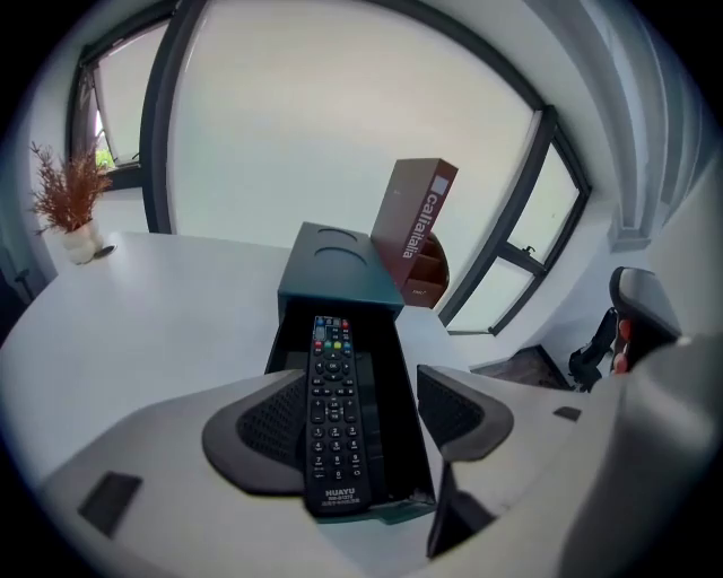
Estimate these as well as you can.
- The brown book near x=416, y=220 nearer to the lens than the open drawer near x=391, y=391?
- No.
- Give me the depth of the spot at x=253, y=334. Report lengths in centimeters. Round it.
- About 18 cm.
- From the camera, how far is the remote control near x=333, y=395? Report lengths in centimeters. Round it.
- About 14 cm.
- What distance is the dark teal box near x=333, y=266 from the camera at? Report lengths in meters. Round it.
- About 0.23 m.
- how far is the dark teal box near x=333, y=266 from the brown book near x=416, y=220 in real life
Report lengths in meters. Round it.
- About 0.13 m.
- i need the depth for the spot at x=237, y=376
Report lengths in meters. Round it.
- About 0.14 m.
